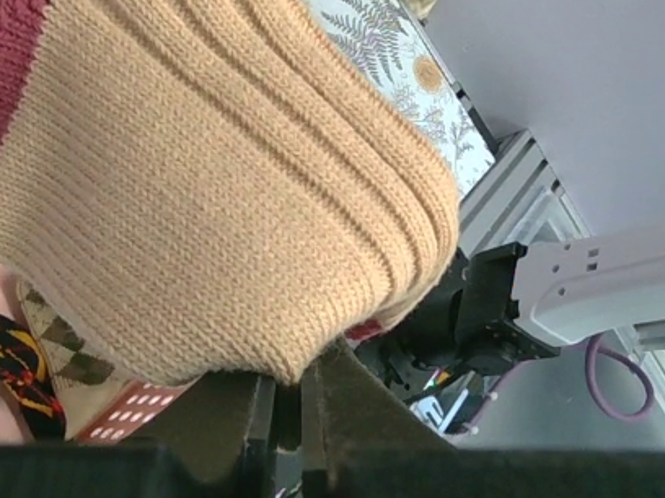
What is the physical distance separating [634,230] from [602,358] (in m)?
0.408

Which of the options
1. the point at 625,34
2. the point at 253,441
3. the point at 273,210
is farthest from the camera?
the point at 625,34

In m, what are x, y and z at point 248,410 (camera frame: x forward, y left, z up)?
(0.086, 0.010, -0.020)

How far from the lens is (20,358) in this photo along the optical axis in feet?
1.284

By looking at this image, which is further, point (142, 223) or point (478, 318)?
point (478, 318)

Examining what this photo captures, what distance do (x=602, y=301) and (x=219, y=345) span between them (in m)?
0.399

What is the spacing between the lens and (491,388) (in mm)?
687

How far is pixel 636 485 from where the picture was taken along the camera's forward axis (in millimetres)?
34

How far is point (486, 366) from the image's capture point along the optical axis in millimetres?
546

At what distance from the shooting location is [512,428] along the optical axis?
0.692 metres

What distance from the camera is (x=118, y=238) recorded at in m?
0.112

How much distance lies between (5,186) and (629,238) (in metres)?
0.410

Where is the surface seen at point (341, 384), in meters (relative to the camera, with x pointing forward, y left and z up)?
(0.095, -0.001, -0.018)

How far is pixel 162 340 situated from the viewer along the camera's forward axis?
10.8 cm

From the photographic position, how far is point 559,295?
1.566 feet

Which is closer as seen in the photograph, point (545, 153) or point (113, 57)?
point (113, 57)

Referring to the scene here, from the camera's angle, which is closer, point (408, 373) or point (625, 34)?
point (408, 373)

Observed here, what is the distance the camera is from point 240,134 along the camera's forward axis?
11.2cm

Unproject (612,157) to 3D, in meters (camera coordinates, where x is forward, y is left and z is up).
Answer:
(0.795, -0.314, 0.104)

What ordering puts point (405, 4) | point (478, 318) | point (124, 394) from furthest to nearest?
point (405, 4), point (478, 318), point (124, 394)

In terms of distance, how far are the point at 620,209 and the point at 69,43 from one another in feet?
2.662

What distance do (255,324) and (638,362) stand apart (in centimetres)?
85.1

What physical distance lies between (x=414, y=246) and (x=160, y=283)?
0.043 meters
